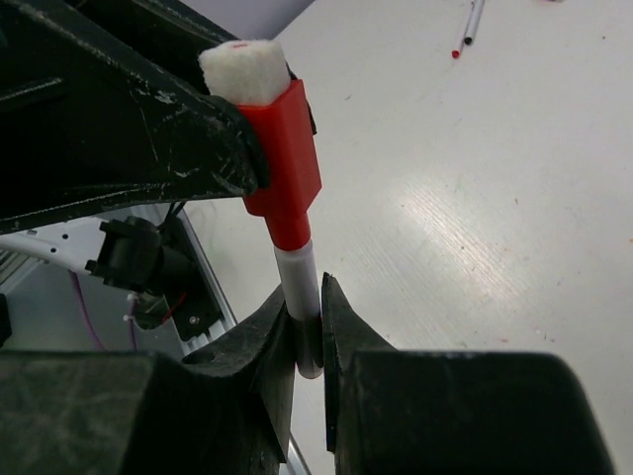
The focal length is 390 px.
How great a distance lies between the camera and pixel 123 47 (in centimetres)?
6.1

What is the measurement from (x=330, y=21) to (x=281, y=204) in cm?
64.7

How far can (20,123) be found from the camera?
0.08 meters

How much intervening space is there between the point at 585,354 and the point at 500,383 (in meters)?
0.40

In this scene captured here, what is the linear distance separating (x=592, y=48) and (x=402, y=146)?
236mm

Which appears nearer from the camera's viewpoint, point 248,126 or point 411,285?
point 248,126

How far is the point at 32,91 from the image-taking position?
0.07 metres

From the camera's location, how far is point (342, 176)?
0.53 m

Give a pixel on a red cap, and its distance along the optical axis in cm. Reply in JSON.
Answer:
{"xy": [285, 163], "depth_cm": 7.2}

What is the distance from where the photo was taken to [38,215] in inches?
3.36

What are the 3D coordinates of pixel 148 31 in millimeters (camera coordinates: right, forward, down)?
(-31, 67, -35)

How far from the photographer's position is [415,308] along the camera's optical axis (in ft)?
1.40

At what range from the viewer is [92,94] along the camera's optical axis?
0.07 m

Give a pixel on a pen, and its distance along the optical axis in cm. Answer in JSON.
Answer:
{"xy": [295, 270], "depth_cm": 9.9}

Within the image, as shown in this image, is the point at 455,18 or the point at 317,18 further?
the point at 317,18

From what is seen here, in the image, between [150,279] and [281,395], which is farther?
[150,279]

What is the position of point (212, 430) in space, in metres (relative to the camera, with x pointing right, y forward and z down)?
(-0.013, 0.045, 0.023)

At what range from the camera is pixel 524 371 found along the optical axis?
0.03 meters

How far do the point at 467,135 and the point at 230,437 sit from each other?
0.48 m
